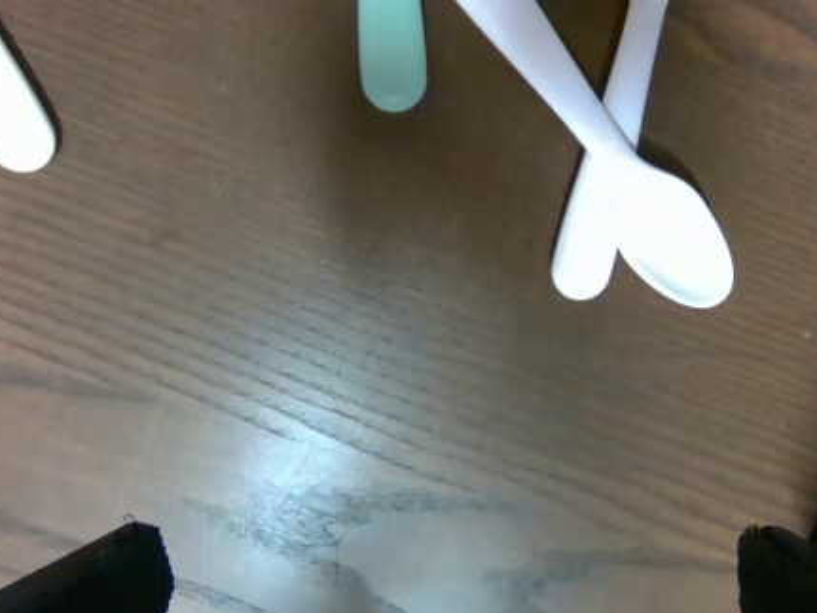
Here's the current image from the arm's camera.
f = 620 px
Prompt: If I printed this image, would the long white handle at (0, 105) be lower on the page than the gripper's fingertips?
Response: no

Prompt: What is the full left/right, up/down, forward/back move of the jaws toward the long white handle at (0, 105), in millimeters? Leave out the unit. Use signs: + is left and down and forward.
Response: [+146, -54, +144]

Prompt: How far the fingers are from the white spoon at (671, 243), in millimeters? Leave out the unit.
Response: 161

